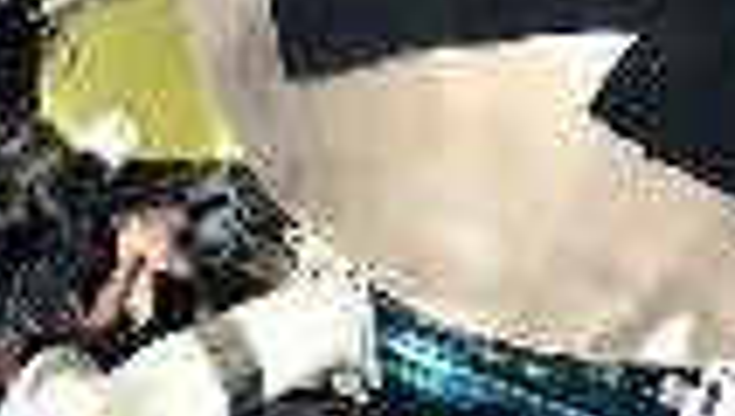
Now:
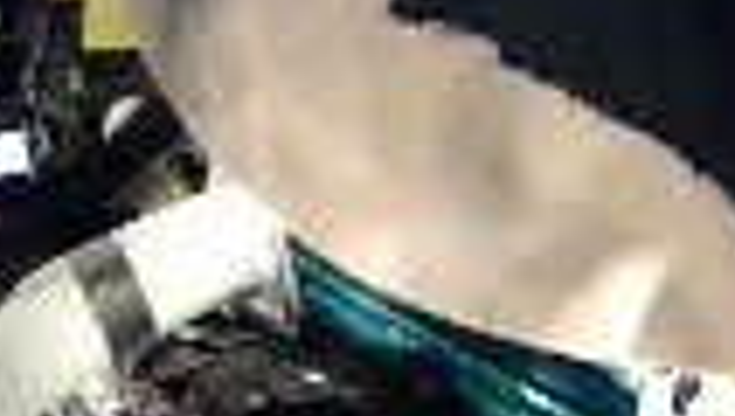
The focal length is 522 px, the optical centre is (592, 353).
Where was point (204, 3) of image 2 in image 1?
[335, 133]
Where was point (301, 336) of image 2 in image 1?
[377, 405]
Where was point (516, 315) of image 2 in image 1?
[608, 346]
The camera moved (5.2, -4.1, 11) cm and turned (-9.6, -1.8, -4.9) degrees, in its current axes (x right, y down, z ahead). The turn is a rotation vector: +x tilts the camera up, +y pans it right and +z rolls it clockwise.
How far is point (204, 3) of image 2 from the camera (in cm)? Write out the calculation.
Match in image 1: (335, 133)
Lens distortion: too large to triangulate
Depth ≈ 21.4 cm
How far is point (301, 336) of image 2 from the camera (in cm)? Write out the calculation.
Match in image 1: (377, 405)
Lens distortion: too large to triangulate
Depth ≈ 46.3 cm
